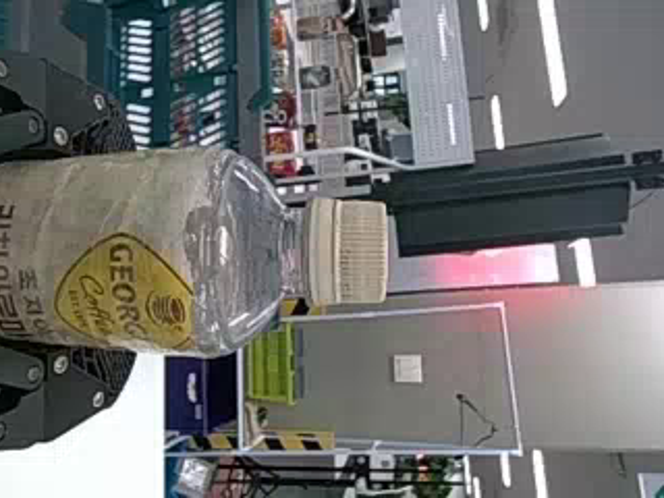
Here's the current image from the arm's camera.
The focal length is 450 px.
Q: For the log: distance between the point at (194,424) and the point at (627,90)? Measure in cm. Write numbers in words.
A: Three hundred thirty-six centimetres.
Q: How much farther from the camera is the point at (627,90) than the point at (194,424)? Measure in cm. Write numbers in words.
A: One hundred forty-six centimetres.
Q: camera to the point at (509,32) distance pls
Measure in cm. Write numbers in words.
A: Five hundred thirty-seven centimetres.
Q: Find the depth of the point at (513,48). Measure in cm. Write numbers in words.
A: Five hundred twenty-five centimetres.
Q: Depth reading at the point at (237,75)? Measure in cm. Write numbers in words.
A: Fifty-three centimetres.
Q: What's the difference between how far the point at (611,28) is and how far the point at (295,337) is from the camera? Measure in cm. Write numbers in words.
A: One hundred twenty-six centimetres.
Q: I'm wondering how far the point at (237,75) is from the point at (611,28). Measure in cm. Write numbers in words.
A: Three hundred seventy-five centimetres.
